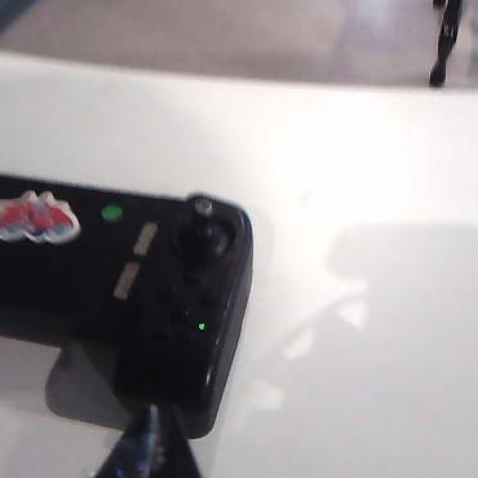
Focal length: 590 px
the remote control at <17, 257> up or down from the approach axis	Down.
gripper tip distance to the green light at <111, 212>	0.205 metres.
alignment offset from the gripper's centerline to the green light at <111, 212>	Left by 0.046 metres, down by 0.084 metres.
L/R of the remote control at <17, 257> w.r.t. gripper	Left.
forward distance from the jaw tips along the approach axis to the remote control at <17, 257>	0.154 metres.
